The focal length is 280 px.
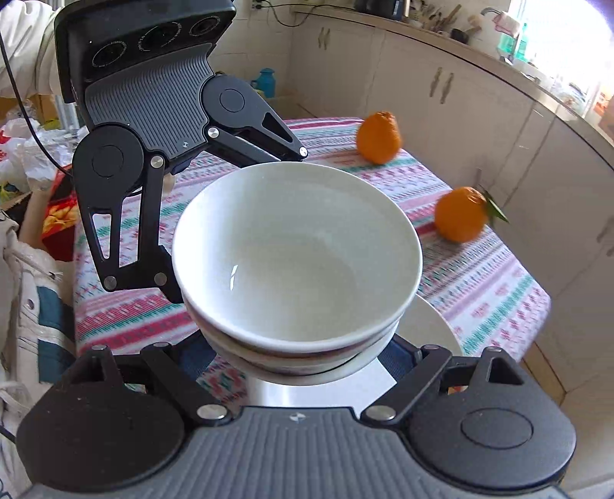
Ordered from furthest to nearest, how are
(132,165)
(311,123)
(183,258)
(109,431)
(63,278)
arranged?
(311,123) > (63,278) > (132,165) > (183,258) > (109,431)

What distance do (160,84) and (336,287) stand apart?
0.497 feet

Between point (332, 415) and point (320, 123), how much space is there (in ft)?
1.906

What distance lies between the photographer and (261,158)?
0.559 ft

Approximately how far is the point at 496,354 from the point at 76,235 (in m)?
0.414

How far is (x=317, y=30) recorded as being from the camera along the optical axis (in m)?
1.279

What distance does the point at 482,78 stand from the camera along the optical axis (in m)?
0.689

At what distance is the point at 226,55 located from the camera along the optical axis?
1428 millimetres

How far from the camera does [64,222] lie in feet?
1.515

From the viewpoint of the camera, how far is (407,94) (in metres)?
1.014

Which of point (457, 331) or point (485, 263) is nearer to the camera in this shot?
point (457, 331)

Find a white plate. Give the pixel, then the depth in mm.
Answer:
[434,326], 231 mm

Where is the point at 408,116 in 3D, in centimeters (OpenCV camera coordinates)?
(48.5, -64.5, 106.7)

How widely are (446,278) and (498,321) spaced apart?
3.68 inches

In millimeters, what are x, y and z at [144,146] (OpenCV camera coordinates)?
(-82, -63, 129)

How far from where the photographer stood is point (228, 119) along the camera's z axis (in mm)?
156

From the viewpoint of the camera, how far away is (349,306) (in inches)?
5.28

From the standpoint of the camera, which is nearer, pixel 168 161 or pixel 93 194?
pixel 93 194
